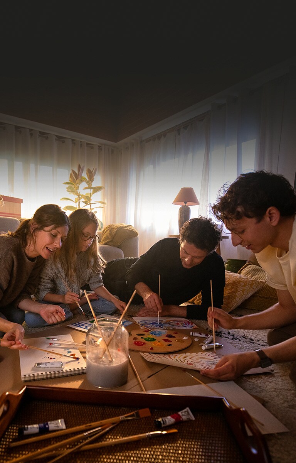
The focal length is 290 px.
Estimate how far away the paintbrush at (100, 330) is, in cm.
81.1
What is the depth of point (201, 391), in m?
0.797
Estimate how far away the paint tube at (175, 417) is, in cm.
62.4
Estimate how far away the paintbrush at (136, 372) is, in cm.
86.2
